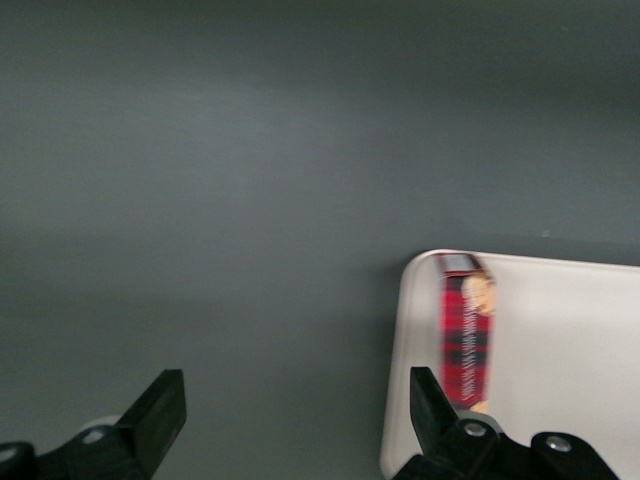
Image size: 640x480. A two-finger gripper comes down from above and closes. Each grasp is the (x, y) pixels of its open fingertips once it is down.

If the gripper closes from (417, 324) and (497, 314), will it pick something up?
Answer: Yes

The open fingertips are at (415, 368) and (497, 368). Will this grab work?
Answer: Yes

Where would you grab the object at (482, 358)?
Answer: [[417, 316], [493, 326]]

